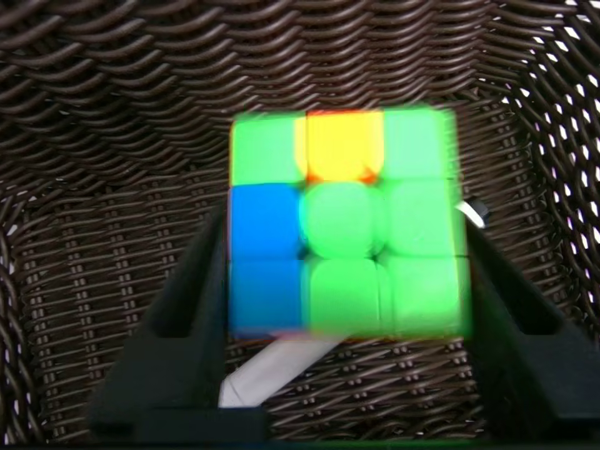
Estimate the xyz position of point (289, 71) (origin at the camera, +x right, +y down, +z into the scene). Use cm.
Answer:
(-0.4, -5.4, 14.1)

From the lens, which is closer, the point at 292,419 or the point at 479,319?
the point at 479,319

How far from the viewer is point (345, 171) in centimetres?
10.2

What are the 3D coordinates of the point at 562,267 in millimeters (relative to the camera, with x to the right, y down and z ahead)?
(112, 18, 170)

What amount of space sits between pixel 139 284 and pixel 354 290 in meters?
0.122

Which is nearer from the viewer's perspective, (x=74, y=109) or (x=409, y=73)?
(x=74, y=109)

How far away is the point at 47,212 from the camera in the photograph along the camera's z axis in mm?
189

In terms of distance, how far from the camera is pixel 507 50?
158 millimetres

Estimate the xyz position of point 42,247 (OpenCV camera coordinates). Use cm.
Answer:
(-12.0, 1.1, 18.6)

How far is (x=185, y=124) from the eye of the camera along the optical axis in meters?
0.157

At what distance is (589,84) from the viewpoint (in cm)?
14.5

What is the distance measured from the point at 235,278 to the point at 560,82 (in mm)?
148

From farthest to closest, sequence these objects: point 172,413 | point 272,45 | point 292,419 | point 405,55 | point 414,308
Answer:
point 292,419 → point 405,55 → point 272,45 → point 414,308 → point 172,413

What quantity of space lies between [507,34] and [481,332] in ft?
0.387

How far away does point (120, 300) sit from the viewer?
0.594 feet

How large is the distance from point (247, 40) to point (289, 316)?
8.4 centimetres

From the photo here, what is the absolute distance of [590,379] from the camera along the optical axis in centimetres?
7.3

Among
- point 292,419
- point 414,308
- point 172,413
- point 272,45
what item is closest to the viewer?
point 172,413

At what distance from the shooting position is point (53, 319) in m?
0.181

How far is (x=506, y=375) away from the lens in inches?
3.26

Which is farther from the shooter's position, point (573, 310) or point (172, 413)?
point (573, 310)

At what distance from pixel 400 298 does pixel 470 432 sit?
10.3 cm
